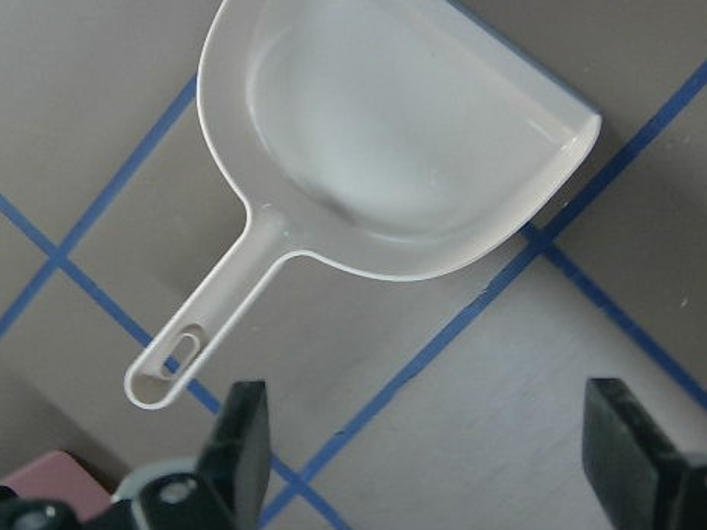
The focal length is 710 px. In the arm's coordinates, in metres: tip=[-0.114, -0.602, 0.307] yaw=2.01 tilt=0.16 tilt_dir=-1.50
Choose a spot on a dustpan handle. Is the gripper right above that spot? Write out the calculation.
Dustpan handle: pixel (161, 373)
Going straight down, the gripper lands at: (475, 218)
Offset right in the picture: about -0.180 m
Offset up in the picture: about -0.081 m
Picture right, in the arm's axes = (cos(yaw), sin(yaw)) = (cos(2.01), sin(2.01)) = (-0.425, 0.905)
Picture up, in the arm's axes = (-sin(yaw), cos(yaw)) = (-0.905, -0.425)
Move = offset right * picture right + offset up * picture up = -0.180 * (-0.425, 0.905) + (-0.081) * (-0.905, -0.425) = (0.150, -0.128) m
New position = tip + move = (-0.114, -0.602) + (0.150, -0.128) = (0.036, -0.730) m
Distance to move = sqrt(0.150^2 + (-0.128)^2) = 0.197 m
Lined up (within 0.02 m)? 0.197 >= 0.02, so no
